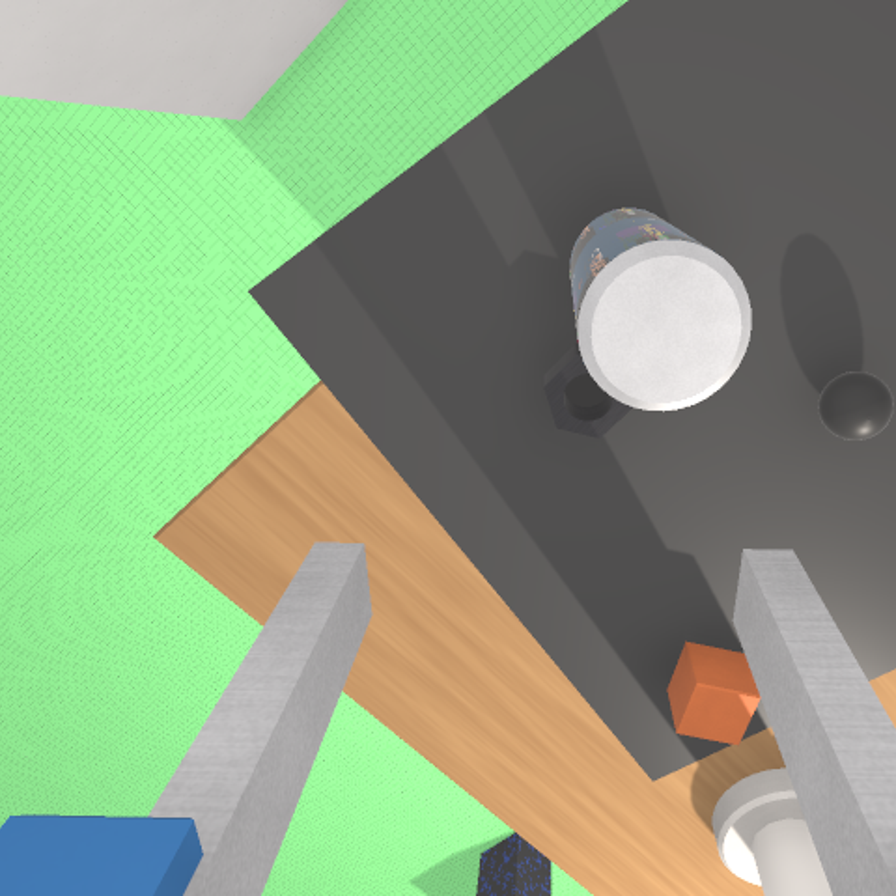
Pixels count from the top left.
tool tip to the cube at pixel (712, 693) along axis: 7.3 inches
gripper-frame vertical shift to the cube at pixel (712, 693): down 7.8 inches
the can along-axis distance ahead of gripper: 3.6 inches
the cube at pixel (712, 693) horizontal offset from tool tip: right 3.4 inches
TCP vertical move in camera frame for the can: up
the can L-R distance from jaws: right 1.2 inches
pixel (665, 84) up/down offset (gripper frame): up 4.0 inches
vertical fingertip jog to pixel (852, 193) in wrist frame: up 2.3 inches
